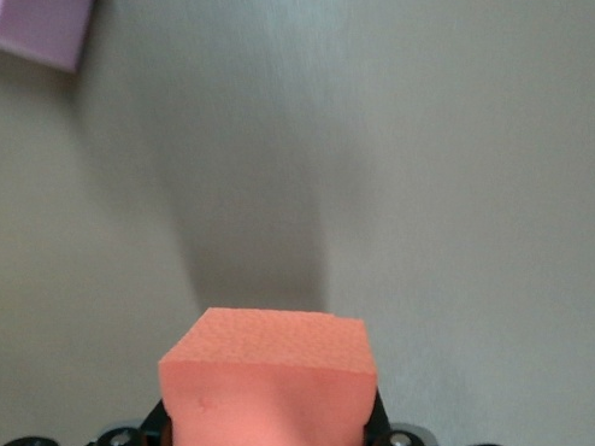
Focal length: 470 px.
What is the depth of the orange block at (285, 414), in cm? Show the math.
Real size ≈ 5.5 cm
Edges: (170, 414), (369, 414)
Apparent size = 369 - 170 = 199 px
Depth = focal length * real size / apparent size = 470 * 5.5 / 199 = 13.0 cm
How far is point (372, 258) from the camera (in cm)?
23.9
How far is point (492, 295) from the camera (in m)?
0.238
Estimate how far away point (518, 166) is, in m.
0.230
